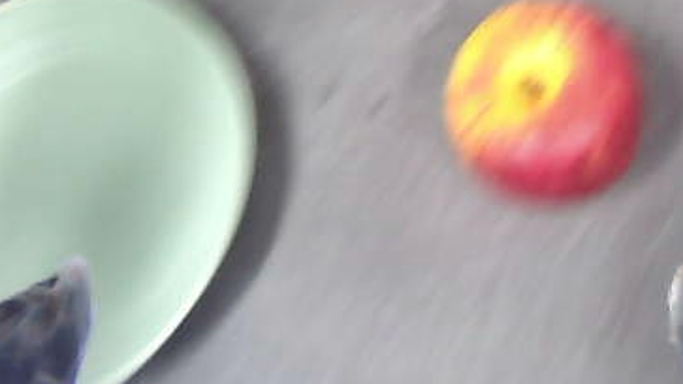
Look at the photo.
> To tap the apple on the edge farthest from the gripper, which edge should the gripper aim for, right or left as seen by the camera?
right
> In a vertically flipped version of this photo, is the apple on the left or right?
right
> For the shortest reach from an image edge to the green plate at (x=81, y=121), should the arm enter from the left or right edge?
left
